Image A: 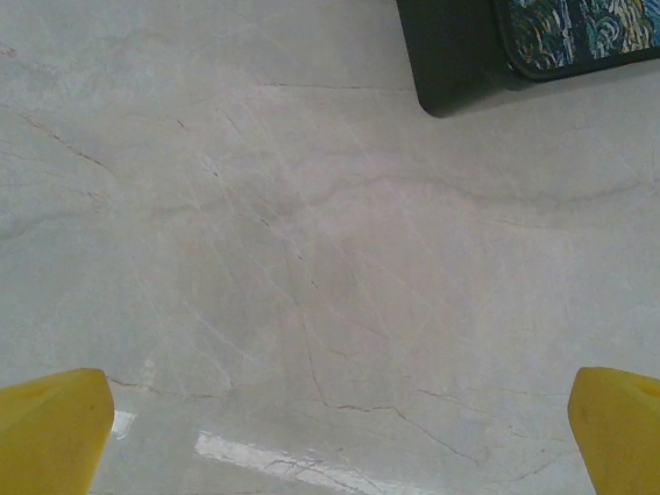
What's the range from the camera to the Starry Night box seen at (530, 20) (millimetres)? 148 mm
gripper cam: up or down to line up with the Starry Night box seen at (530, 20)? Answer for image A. Up
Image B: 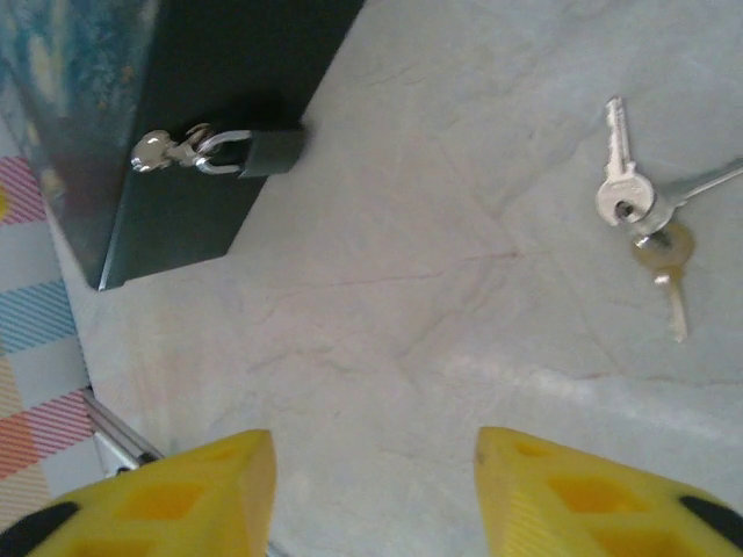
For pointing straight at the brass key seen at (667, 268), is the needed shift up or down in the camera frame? Up
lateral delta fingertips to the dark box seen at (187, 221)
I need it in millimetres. Left by 102 mm
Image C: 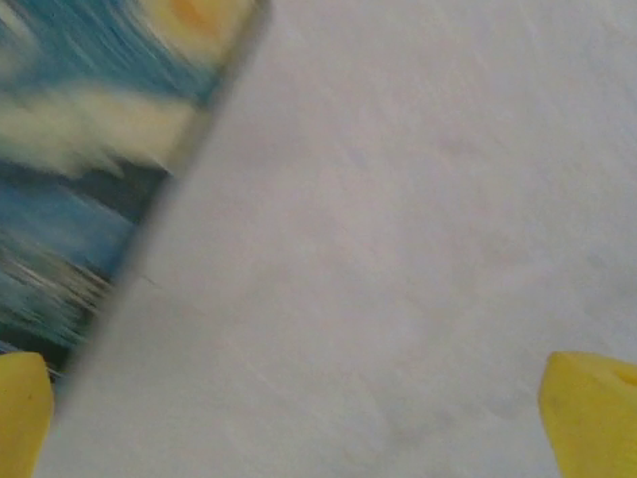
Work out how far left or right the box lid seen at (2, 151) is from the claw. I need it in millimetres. Left by 91 mm
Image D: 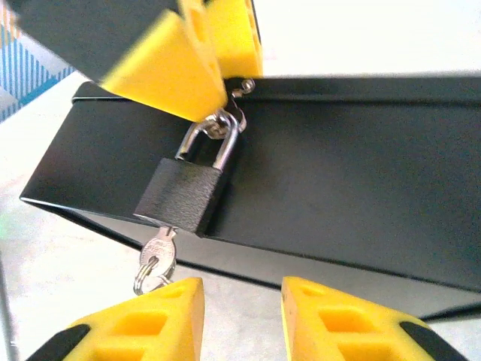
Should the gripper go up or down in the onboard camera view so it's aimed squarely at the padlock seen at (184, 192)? Up
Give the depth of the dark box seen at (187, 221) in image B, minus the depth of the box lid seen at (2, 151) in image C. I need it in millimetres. 87 mm
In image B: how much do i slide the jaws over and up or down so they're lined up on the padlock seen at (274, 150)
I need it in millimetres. Left by 47 mm, then up by 31 mm
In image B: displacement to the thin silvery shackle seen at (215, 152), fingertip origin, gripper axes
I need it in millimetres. Left by 71 mm, then up by 33 mm, then forward by 145 mm
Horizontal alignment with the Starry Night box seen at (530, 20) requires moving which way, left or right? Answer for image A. Right
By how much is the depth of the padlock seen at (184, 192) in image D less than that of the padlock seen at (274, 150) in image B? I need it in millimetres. 105 mm
